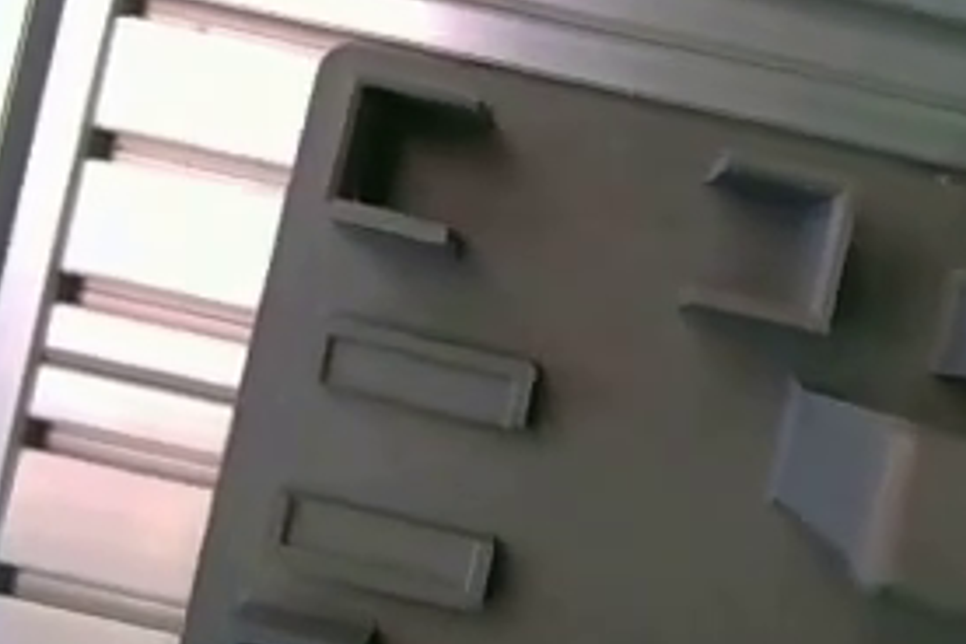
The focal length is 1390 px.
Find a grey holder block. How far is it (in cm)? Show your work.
Pixel: (932, 519)
Endpoints: (878, 589), (928, 429)
Size in the image = √((928 - 878)² + (589 - 429)²) = 168 px
Actual size ≈ 2.8 cm
Depth = focal length × actual size / size in the image = 1390 × 2.8 / 168 = 23.2 cm
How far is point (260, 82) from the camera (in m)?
0.38
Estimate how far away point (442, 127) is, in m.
0.37
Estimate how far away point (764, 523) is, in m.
0.37
